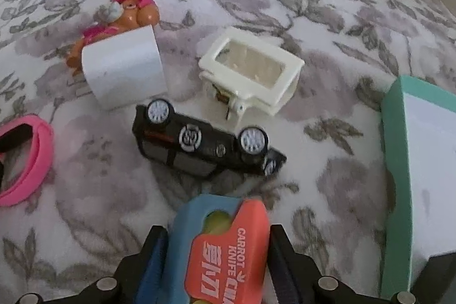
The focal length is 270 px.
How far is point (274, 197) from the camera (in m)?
0.133
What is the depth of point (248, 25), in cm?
18.8
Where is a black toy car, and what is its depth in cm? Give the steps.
Pixel: (187, 144)
Opposite edges: (133, 123), (280, 167)
Apparent size = sqrt((280 - 133)^2 + (167 - 123)^2) = 153 px
Real size ≈ 6.9 cm
Distance from the camera = focal length * real size / apparent size = 270 * 6.9 / 153 = 12.2 cm
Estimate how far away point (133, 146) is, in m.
0.148
